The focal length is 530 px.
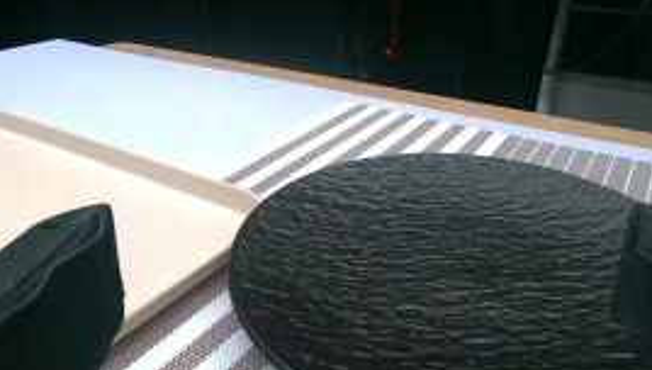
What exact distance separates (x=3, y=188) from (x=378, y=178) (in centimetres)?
23.6

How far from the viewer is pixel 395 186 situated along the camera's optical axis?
0.306 meters

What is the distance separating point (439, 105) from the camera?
1.626 feet

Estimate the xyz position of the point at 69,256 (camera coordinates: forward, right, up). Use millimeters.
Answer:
(73, -36, -10)

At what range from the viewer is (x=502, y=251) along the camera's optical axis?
0.845 ft

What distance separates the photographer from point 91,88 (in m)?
0.529

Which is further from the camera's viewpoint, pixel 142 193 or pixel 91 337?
pixel 142 193

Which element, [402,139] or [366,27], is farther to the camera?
[366,27]

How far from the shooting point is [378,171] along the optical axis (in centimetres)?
31.4

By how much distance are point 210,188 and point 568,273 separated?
0.198 meters

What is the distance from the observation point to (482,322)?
0.214 m

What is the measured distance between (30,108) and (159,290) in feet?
1.070

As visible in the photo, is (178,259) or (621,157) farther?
(621,157)

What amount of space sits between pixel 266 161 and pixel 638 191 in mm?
243

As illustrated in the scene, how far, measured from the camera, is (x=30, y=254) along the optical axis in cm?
7.1

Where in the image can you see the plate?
(461, 273)

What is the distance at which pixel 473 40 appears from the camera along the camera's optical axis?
187.3 centimetres

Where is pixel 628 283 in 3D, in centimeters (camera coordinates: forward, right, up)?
(8.6, 4.9, -1.6)
